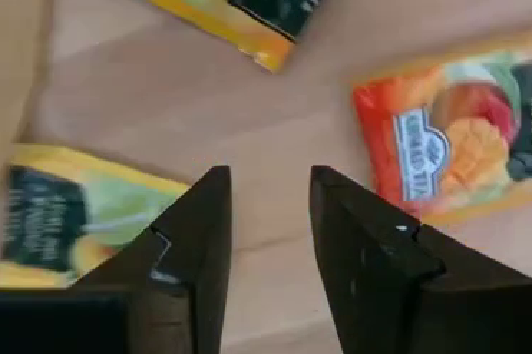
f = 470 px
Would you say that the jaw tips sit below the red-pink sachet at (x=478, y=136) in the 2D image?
Yes.

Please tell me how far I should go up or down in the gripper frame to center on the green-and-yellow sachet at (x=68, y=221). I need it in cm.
The TCP, moving up or down in the tool frame to center on the green-and-yellow sachet at (x=68, y=221), needs to go 3.9 cm down.

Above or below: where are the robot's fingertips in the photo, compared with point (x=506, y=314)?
The robot's fingertips appear above point (x=506, y=314) in the photo.

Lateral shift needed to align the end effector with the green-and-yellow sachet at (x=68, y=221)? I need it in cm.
Roughly 7.0 cm left for the green-and-yellow sachet at (x=68, y=221).

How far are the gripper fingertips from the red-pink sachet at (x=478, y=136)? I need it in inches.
3.2 in away.

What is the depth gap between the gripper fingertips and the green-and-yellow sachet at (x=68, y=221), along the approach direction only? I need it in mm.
Roughly 46 mm.

